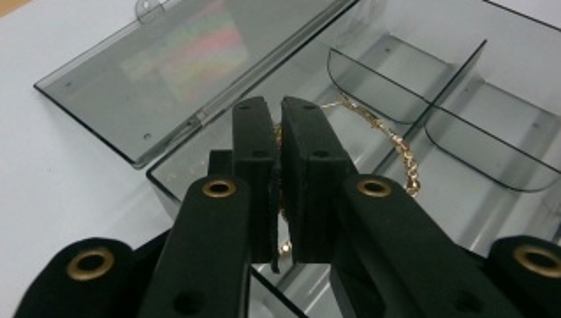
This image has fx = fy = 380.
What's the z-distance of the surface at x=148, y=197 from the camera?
18.7 centimetres.
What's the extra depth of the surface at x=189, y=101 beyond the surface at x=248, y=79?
4.7 centimetres.
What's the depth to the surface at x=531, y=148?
20.7 centimetres.
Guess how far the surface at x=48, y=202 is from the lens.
18.4 centimetres.
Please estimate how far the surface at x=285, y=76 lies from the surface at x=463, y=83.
11.1 centimetres.
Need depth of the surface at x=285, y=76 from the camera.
18.8 centimetres.
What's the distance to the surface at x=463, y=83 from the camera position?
22.9 centimetres.
